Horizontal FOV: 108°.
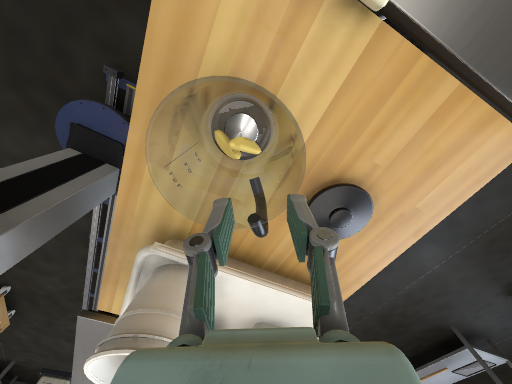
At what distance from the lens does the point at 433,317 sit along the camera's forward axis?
2227 millimetres

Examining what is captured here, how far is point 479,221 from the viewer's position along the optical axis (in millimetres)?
1555

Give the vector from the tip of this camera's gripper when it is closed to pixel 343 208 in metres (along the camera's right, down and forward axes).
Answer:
(0.179, 0.014, 0.253)

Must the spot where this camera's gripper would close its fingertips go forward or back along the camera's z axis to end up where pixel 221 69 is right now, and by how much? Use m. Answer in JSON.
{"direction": "forward", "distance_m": 0.168}

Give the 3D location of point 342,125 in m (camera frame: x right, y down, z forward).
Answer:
(0.159, -0.122, 0.343)

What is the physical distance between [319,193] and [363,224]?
135mm

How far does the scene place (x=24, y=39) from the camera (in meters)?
1.00

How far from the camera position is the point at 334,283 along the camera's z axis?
81 mm

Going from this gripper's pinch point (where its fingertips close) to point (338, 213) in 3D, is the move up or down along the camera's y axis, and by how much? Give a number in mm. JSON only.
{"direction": "down", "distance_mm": 25}

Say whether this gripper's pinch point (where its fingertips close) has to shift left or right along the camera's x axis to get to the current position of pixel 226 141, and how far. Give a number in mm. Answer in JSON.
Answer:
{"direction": "left", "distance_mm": 53}

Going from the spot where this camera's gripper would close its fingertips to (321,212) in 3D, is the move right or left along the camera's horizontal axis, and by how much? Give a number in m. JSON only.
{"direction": "right", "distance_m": 0.139}

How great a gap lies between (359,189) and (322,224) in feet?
0.35

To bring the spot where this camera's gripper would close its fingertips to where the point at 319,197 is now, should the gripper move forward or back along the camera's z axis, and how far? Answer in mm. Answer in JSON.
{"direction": "forward", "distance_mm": 252}

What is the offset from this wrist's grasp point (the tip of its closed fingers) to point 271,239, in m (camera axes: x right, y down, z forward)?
(0.036, 0.101, 0.339)

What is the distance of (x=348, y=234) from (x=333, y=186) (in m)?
0.14

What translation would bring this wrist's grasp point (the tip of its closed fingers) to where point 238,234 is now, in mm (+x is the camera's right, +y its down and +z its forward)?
(-47, 86, 332)

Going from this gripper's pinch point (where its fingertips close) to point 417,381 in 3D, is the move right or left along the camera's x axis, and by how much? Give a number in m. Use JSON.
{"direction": "right", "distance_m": 0.031}

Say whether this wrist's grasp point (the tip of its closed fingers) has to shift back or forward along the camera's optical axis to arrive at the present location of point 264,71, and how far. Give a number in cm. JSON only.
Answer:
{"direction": "forward", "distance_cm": 16.9}

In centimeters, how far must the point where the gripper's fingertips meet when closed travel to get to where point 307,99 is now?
27.4

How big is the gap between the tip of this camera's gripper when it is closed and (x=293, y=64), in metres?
0.28
